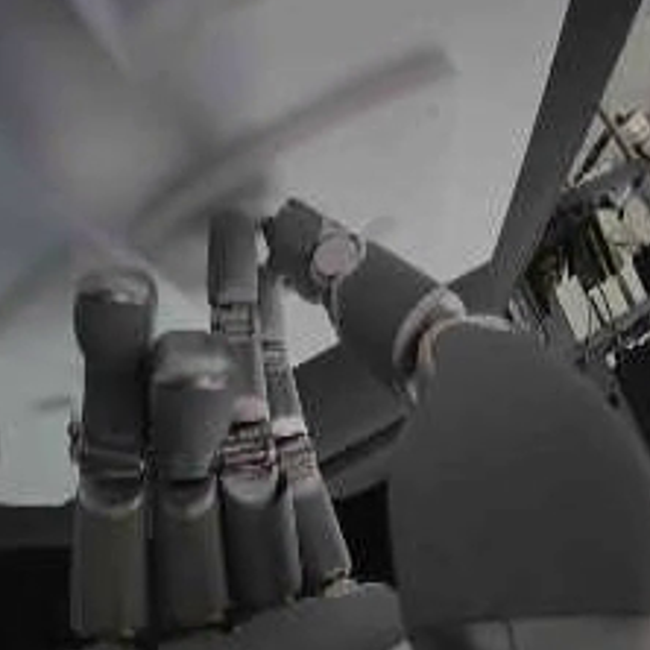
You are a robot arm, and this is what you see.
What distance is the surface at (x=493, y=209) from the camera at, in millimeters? It's about 202mm away.
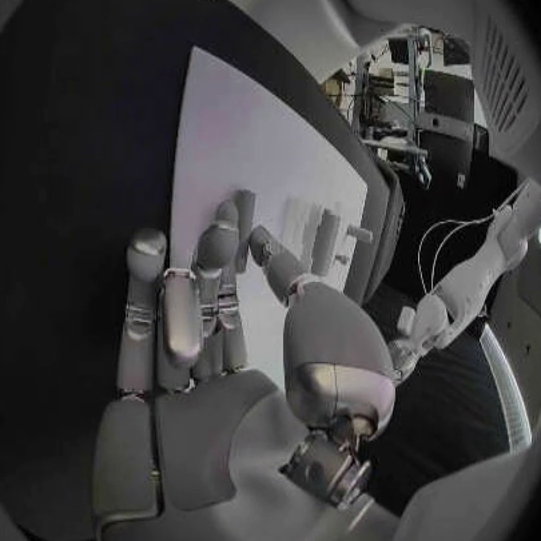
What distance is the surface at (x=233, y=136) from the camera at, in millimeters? It's about 109mm away.
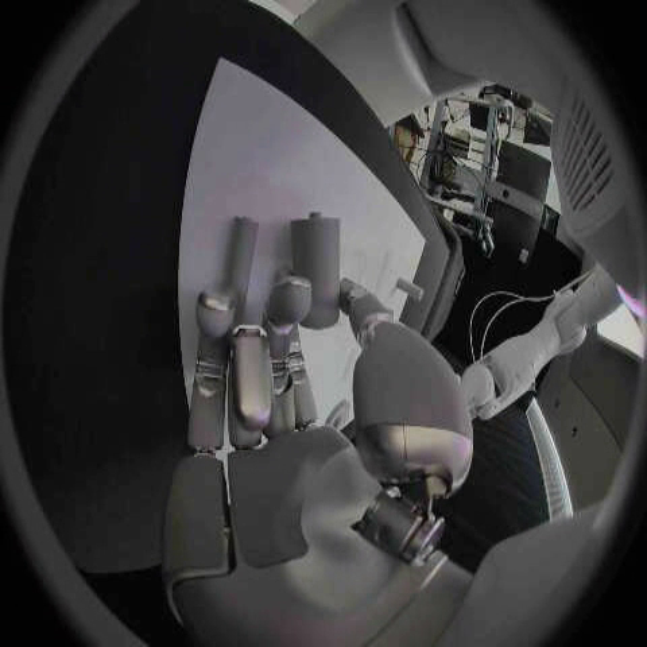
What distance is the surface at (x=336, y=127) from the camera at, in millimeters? It's about 109mm away.
